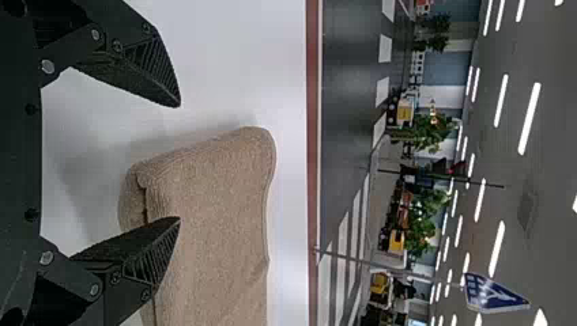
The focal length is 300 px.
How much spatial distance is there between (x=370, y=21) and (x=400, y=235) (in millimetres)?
6407

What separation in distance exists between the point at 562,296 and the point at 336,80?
3658 mm

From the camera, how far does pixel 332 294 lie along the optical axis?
14.946 ft

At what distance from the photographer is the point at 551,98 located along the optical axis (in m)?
4.374

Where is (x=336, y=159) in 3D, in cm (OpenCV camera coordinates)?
(64.0, -2.9, 393.2)

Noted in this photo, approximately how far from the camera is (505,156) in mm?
6234

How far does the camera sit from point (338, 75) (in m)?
3.552

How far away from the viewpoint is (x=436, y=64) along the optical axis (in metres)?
13.150

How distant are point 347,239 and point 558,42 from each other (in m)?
4.441

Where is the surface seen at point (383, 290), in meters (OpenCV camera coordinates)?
(2.686, 3.660, 8.343)

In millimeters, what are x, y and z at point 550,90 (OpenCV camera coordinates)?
(4023, -1101, 4485)

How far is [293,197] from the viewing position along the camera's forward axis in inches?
19.75

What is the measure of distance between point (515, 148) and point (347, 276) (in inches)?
162.39

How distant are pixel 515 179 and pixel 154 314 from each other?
6.840m

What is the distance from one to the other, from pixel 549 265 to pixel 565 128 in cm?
181.7

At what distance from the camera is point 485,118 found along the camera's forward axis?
853.3 centimetres

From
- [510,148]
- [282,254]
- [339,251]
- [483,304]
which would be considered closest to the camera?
[282,254]

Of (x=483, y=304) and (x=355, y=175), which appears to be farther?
(x=355, y=175)

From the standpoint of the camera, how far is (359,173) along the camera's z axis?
552.9cm

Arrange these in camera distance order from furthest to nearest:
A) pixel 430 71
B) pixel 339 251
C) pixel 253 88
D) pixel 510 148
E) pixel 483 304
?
1. pixel 430 71
2. pixel 510 148
3. pixel 339 251
4. pixel 483 304
5. pixel 253 88

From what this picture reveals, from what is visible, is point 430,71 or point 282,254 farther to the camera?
point 430,71

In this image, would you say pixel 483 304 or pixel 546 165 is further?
pixel 546 165

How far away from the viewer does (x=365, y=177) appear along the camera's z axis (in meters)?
6.076
